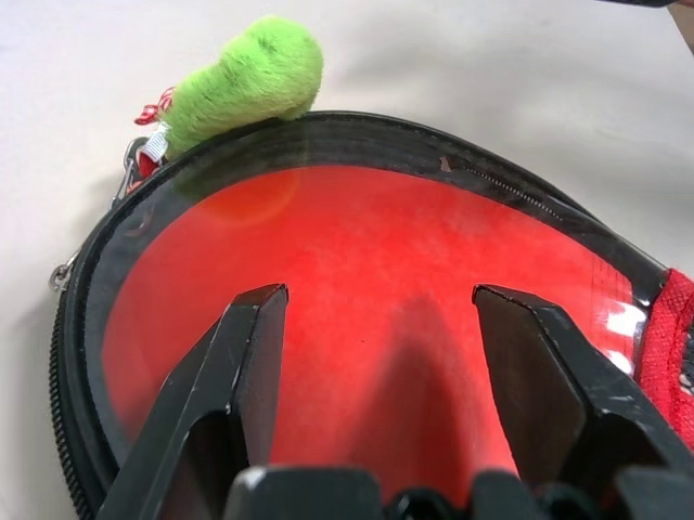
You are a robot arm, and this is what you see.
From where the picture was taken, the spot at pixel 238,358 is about 7 cm away.
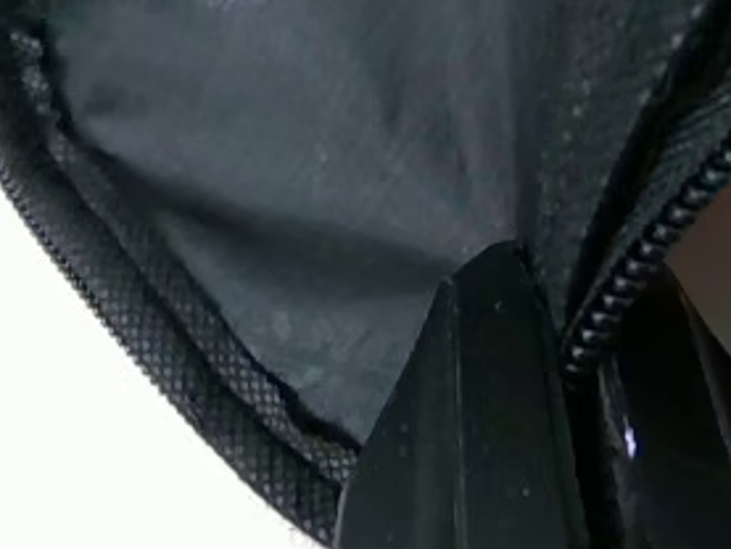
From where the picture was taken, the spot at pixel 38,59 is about 15 cm away.
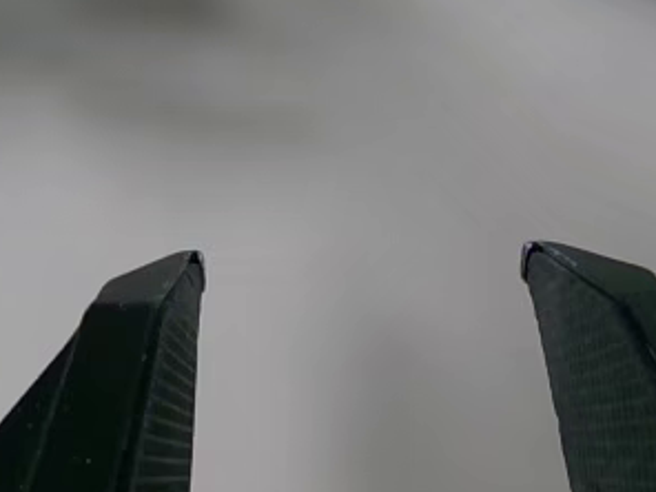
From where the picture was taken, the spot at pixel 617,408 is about 8 cm away.
